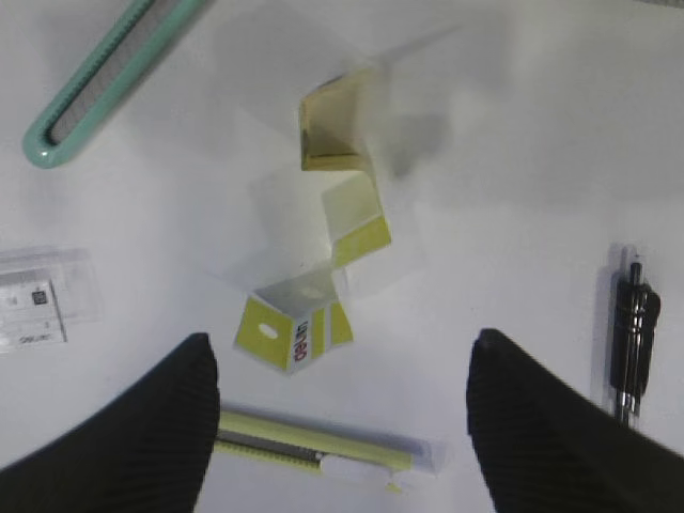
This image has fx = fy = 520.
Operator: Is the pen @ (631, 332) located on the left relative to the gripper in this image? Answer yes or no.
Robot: no
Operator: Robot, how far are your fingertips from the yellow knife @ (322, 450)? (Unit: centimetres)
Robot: Around 11.0 cm, I'd say.
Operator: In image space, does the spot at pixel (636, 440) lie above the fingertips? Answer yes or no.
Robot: No.
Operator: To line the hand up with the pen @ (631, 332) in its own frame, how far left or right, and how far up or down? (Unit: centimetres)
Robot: To line the gripper up with the pen @ (631, 332) in its own frame, it should move 11.2 cm to the right and 4.3 cm down.
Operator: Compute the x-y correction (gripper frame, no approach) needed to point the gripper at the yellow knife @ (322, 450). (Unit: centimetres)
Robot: Move the gripper 0.6 cm to the left and 9.3 cm down.
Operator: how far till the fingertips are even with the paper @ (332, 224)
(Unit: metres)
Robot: Close to 0.082 m.
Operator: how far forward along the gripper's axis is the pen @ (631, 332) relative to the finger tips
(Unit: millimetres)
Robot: That'd be 65 mm.
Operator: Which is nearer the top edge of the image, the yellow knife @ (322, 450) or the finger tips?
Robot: The finger tips are nearer the top of the image than the yellow knife @ (322, 450).
